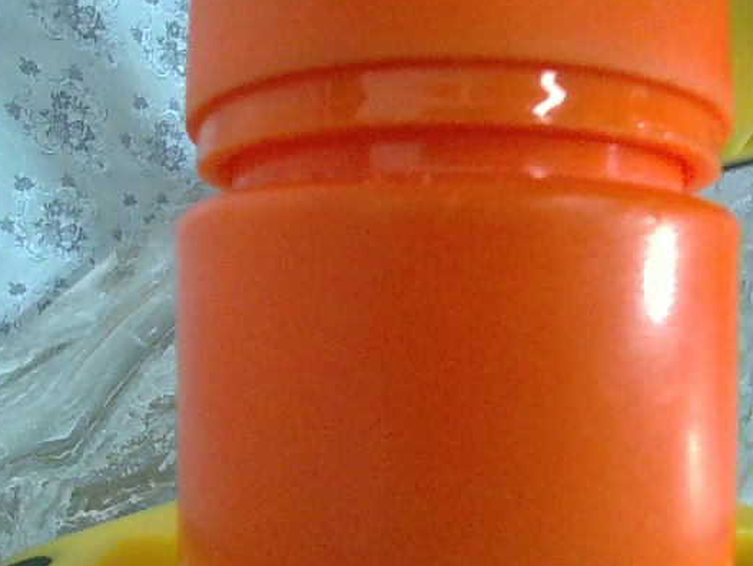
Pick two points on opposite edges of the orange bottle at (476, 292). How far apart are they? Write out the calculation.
Physical size ≈ 5.7 cm
Edge pixels: (179, 292), (736, 292)
Size in pixels = 736 − 179 = 557 px
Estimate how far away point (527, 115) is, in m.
0.049
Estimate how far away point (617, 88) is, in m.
0.051
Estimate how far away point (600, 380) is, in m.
0.048
